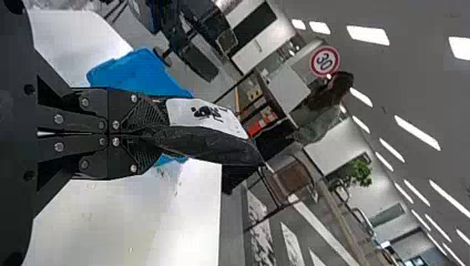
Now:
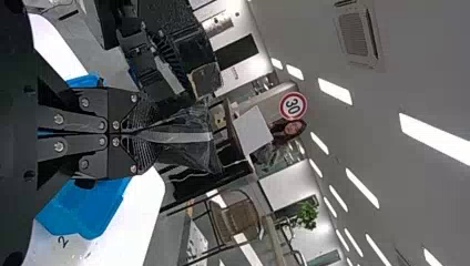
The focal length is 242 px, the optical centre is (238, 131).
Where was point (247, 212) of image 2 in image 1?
[299, 171]
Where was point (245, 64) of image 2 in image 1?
[266, 34]
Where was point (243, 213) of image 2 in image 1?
[294, 172]
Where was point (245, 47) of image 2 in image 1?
[263, 15]
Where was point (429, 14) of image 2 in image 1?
out of view
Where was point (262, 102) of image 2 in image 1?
[291, 68]
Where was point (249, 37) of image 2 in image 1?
[265, 4]
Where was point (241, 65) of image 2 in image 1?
[262, 36]
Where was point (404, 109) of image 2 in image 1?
[455, 33]
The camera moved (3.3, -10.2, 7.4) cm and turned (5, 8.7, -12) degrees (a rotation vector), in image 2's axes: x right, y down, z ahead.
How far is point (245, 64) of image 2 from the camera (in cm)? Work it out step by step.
Same point in image 1: (266, 34)
Lens distortion: small
Without the rotation = (266, 34) rotated by (-5, -8.7, 12) degrees = (246, 62)
Shift in y = 62 − 64 = -2 px, too small to triangulate
Estimated depth ≈ 762.2 cm
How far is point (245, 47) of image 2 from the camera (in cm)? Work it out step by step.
Same point in image 1: (263, 15)
Lens distortion: small
Without the rotation = (263, 15) rotated by (-5, -8.7, 12) degrees = (247, 45)
Shift in x = 247 − 245 = 2 px, too small to triangulate
Estimated depth ≈ 740.1 cm
